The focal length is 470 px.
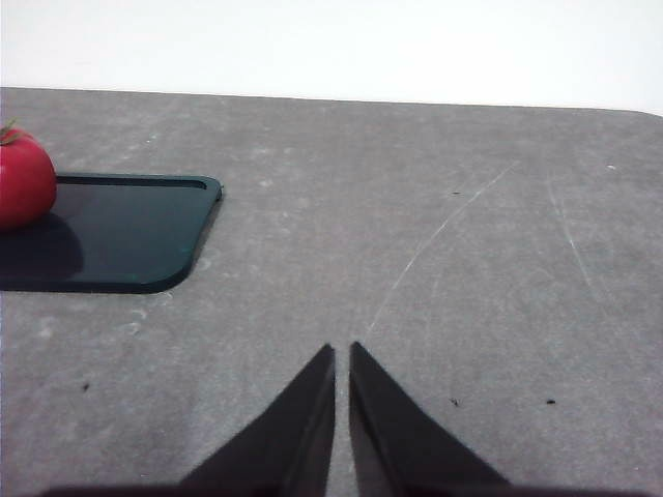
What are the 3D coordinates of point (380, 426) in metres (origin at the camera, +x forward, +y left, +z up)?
(0.081, -0.007, -0.031)

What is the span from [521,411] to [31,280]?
1.017ft

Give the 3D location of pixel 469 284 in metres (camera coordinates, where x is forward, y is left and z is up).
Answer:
(0.334, -0.093, -0.026)

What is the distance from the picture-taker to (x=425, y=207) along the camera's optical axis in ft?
1.390

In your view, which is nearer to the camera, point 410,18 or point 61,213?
point 61,213

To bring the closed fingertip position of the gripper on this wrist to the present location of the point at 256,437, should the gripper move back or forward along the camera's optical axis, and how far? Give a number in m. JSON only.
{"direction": "back", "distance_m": 0.045}

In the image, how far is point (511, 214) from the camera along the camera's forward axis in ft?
1.376

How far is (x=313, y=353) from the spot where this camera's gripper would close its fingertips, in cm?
15.4

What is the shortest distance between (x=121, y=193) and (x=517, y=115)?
0.518 meters

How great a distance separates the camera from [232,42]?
2.102 feet

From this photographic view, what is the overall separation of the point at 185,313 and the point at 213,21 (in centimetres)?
48.1

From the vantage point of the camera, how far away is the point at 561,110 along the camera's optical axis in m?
0.680

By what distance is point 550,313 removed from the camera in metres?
0.312

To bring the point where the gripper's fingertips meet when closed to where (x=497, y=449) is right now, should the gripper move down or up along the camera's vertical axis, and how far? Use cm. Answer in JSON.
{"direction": "down", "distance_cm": 6.8}

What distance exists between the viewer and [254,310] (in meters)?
0.301

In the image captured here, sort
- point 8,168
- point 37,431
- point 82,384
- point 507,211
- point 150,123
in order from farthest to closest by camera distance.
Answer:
point 150,123 → point 507,211 → point 8,168 → point 82,384 → point 37,431

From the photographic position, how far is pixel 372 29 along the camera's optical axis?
63.2cm

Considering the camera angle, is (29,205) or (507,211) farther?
(507,211)

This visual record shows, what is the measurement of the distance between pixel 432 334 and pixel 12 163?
1.014 feet

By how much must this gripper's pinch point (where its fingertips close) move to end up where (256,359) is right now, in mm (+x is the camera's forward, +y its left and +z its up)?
(144, 49, -35)

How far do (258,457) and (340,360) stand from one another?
200mm

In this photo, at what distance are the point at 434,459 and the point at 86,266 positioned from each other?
1.040 ft

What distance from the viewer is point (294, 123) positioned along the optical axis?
1.935 ft

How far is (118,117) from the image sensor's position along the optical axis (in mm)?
575

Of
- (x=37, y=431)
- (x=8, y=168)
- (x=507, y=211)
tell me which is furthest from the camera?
(x=507, y=211)

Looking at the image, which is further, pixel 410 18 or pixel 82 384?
pixel 410 18

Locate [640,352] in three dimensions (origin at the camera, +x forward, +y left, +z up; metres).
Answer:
(0.286, -0.183, -0.064)
